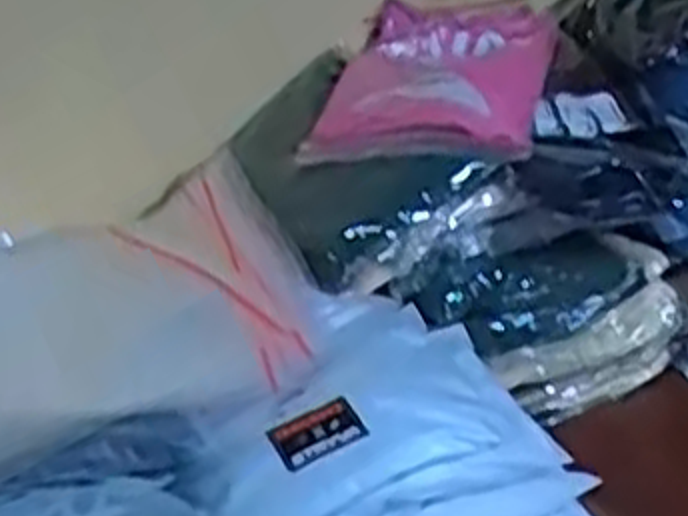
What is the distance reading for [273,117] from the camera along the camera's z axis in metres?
1.153

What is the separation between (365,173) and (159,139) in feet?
0.747

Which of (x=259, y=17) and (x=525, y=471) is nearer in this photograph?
(x=525, y=471)

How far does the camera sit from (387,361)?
914 mm

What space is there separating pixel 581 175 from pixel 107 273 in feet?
1.381

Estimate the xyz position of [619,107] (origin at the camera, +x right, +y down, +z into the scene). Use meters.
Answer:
(0.242, -0.134, 1.073)

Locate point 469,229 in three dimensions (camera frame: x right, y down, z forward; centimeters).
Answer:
(10.1, -2.4, 99.4)

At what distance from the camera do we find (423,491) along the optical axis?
2.680 feet

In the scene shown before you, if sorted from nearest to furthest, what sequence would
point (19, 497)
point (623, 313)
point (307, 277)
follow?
point (19, 497)
point (307, 277)
point (623, 313)

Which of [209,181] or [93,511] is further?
[209,181]

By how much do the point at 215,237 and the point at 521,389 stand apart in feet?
0.943

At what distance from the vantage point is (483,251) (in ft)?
3.301

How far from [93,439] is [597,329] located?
452mm

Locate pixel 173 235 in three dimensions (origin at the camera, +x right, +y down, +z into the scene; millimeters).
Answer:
(-148, -20, 1093)

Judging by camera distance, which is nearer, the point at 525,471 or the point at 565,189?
the point at 525,471

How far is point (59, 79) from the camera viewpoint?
82.8 centimetres

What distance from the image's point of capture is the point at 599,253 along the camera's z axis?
1.048 meters

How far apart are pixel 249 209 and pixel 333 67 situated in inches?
6.85

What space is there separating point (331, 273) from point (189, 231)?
0.171 m

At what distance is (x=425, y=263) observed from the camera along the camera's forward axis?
0.992m

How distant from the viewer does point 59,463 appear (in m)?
0.817

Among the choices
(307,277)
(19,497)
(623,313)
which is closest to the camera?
(19,497)

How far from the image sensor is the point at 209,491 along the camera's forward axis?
82.8 cm
